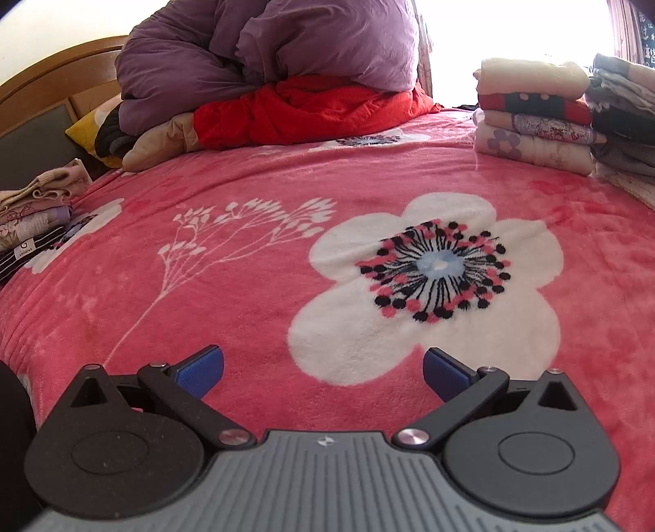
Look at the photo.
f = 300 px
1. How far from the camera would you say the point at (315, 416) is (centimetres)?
13.8 cm
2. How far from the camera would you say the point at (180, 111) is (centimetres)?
58.7 cm
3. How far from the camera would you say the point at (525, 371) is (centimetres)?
13.4 cm
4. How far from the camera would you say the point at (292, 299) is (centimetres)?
20.6 cm
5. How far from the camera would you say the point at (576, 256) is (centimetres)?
19.1 cm
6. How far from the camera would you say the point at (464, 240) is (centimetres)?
23.3 cm
